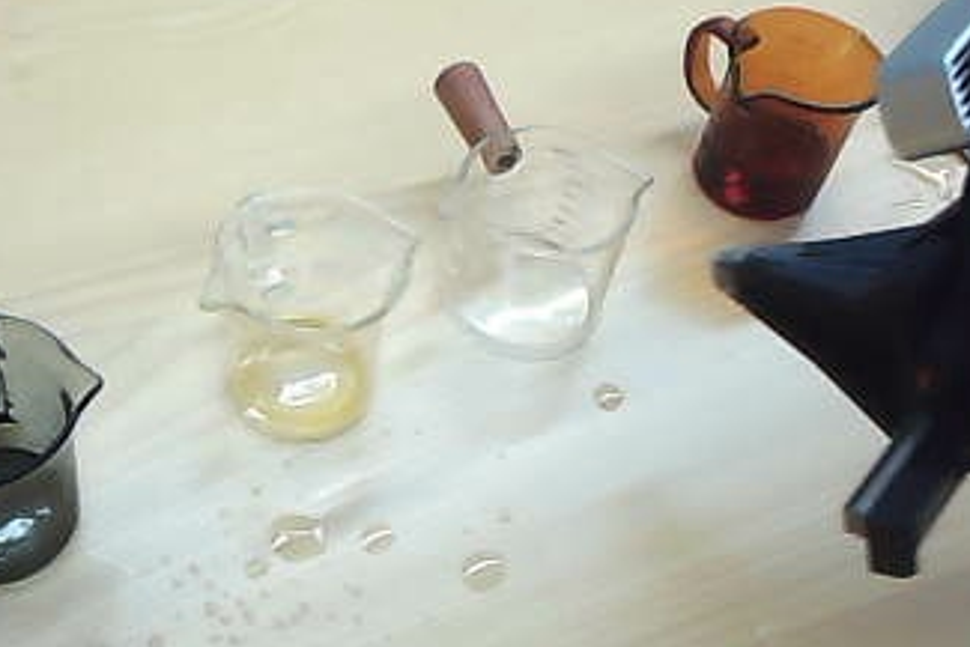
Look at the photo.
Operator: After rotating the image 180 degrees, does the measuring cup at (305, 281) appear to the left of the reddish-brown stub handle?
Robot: no
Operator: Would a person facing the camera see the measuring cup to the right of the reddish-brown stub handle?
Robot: yes
